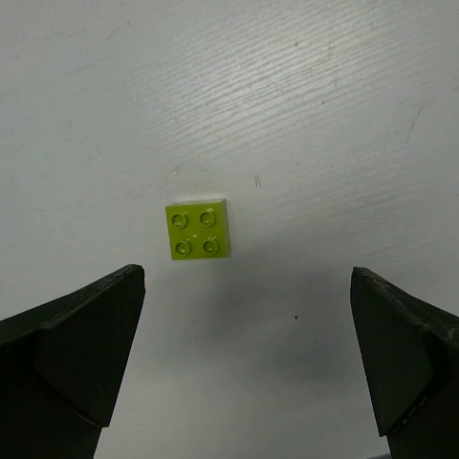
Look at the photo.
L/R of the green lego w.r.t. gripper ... left
